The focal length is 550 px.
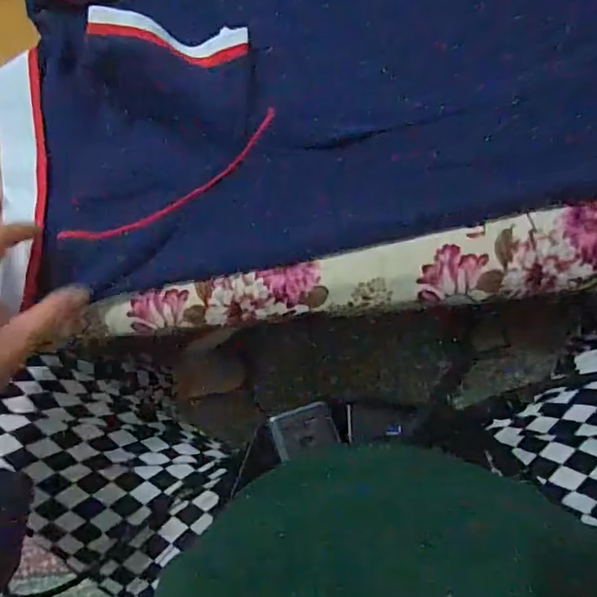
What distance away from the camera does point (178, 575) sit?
432mm

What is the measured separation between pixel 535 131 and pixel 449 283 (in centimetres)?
12.7

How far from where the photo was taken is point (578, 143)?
42.6 centimetres

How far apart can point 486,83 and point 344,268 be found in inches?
6.85

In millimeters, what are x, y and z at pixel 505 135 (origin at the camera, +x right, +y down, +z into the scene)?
(152, -122, 429)

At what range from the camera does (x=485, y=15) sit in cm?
42.6

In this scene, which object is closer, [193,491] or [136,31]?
[136,31]

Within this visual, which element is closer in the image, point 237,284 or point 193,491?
point 237,284

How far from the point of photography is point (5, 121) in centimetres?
43.2

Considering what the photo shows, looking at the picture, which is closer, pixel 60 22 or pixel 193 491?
pixel 60 22

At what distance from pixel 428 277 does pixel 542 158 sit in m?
0.120

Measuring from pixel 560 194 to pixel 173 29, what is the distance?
0.321m

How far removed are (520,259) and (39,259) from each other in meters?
0.375

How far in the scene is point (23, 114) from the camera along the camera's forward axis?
0.429 m

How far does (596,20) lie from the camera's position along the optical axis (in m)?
0.413

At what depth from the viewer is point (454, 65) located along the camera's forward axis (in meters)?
0.431

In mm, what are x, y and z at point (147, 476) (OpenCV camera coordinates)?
(-135, 156, 465)

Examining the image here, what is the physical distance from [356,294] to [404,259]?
4.5 cm

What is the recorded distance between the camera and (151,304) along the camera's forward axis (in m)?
0.438

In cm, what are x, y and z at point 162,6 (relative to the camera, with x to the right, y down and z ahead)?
(-10.9, -22.9, 42.3)

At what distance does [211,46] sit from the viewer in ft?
1.393
